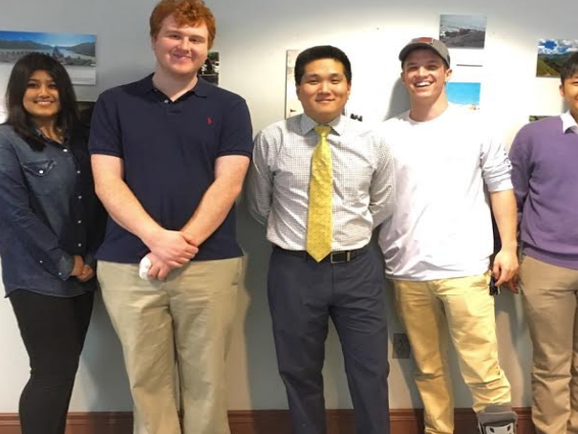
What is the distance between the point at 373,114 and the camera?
228 centimetres

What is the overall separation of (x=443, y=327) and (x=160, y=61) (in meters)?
1.57

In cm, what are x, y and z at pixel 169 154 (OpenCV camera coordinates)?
(-41, -22, 189)

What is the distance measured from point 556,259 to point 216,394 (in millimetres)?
1413

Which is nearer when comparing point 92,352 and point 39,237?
point 39,237

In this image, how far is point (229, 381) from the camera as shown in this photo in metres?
2.45

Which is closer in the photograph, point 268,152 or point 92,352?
point 268,152

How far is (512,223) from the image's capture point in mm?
2148

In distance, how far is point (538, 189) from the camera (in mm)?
2129

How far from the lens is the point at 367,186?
2.02 meters

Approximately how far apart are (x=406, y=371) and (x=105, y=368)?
1318 millimetres

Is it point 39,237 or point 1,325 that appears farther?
point 1,325

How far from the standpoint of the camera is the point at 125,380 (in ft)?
7.95

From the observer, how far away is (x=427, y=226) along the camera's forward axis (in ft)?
6.91

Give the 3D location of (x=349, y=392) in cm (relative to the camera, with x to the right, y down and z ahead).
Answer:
(27, 78, 246)

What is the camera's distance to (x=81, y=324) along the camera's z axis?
2096 millimetres

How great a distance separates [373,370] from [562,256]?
0.87m

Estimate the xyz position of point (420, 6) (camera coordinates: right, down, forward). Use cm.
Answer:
(55, -88, 221)

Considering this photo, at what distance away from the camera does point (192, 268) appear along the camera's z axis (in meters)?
1.94

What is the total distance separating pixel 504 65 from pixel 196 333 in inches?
65.6

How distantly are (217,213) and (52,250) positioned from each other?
0.58 m
